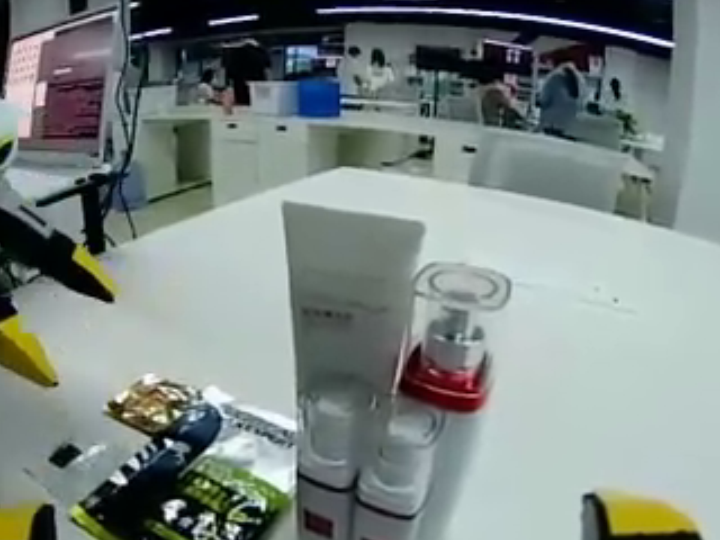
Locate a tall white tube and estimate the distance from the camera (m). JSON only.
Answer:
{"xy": [349, 298], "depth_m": 0.193}

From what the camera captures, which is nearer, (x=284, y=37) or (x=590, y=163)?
(x=590, y=163)

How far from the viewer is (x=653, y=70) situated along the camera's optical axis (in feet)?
14.01

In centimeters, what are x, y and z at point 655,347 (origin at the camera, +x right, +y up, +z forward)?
(34.3, -8.3, 46.3)

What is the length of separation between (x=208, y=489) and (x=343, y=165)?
3.19 meters

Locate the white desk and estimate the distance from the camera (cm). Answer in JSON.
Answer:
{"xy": [685, 433], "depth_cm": 32.8}

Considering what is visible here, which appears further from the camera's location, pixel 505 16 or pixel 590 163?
pixel 505 16

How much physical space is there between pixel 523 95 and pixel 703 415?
471.5cm

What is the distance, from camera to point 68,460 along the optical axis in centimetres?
26.9

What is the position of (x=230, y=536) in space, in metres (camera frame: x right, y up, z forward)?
(-0.072, -0.153, 0.233)

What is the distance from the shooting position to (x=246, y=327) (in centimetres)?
46.4

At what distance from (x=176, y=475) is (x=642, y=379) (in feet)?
1.41

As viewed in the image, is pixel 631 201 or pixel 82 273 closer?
pixel 82 273

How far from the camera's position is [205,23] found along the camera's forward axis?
5.17 metres

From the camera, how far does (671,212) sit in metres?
2.28

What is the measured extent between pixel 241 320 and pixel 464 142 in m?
2.20

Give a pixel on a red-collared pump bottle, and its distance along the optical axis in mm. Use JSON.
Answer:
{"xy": [451, 399], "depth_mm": 178}

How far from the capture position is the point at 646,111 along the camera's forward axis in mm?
4424

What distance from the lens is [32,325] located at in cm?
43.1

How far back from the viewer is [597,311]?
1.779ft
